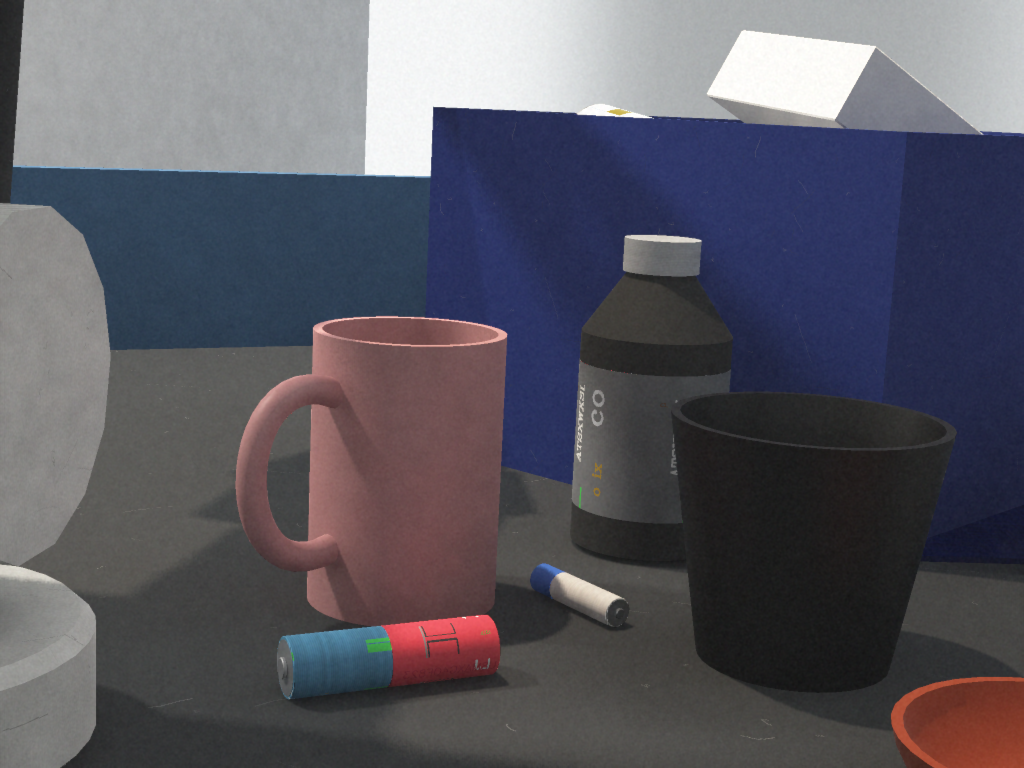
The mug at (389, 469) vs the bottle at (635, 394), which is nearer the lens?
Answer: mug
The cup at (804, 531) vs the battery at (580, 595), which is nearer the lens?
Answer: cup
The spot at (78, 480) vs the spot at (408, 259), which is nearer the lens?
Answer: spot at (78, 480)
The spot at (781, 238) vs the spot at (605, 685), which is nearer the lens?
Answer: spot at (605, 685)
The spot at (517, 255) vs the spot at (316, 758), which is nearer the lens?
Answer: spot at (316, 758)
